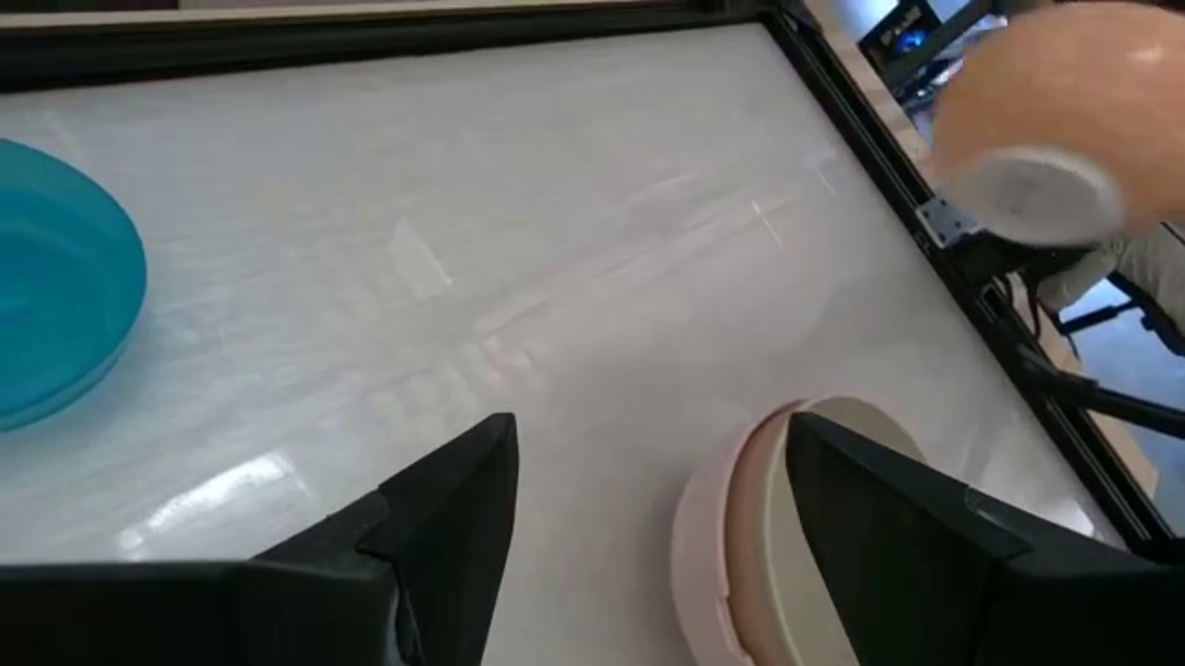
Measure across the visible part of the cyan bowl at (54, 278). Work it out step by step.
Real size ≈ 9.7 cm
Edges: (73, 167), (73, 400)
Apparent size = 400 - 167 = 233 px
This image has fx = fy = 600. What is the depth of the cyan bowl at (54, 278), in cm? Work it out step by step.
Depth = focal length · real size / apparent size = 600 · 9.7 / 233 = 25.0 cm
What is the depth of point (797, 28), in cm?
74.8
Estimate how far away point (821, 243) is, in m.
0.610
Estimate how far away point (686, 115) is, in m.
0.582
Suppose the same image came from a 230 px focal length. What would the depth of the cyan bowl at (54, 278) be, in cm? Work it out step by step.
Depth = focal length · real size / apparent size = 230 · 9.7 / 233 = 9.6 cm
